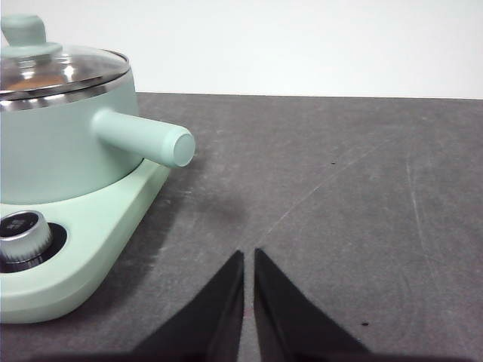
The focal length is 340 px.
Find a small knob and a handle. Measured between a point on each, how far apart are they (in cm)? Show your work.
Small knob: at (26, 235), depth ≈ 22.1 cm
Handle: at (167, 143), depth ≈ 24.0 cm
Gap across the image ≈ 10.6 cm
Depth gap = 24.0 - 22.1 = 1.9 cm
Straight-line distance = sqrt(gap across the image^2 + depth gap^2) = sqrt(10.6^2 + 1.9^2) = 10.8 cm
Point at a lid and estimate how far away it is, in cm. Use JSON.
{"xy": [39, 68], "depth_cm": 26.4}
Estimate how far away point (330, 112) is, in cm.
63.3
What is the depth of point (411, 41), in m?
0.64
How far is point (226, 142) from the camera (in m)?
0.53
